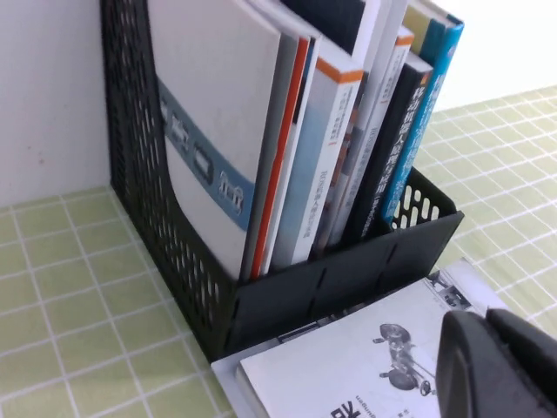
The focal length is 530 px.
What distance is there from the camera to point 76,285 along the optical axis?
505mm

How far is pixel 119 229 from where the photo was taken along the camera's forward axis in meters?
0.568

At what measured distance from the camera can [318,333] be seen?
18.35 inches

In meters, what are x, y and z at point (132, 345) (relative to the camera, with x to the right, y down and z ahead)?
(-0.129, 0.114, 0.466)

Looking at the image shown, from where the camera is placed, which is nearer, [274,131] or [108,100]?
[274,131]

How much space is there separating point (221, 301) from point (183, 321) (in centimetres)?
9.5

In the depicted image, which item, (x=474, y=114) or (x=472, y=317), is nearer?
(x=472, y=317)

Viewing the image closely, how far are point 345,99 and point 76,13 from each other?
0.931 feet

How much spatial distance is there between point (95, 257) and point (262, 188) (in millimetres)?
270

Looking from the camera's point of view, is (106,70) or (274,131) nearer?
(274,131)

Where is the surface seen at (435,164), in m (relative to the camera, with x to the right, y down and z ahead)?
(0.228, -0.075, 0.779)

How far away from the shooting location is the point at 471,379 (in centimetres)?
8.9

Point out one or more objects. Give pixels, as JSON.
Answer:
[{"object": "black mesh holder", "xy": [287, 297]}]

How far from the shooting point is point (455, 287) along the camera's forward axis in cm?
53.7

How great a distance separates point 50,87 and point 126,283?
7.85 inches

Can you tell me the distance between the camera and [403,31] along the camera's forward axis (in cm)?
35.9

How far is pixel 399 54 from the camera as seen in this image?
36.8 cm

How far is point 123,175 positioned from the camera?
1.853 ft
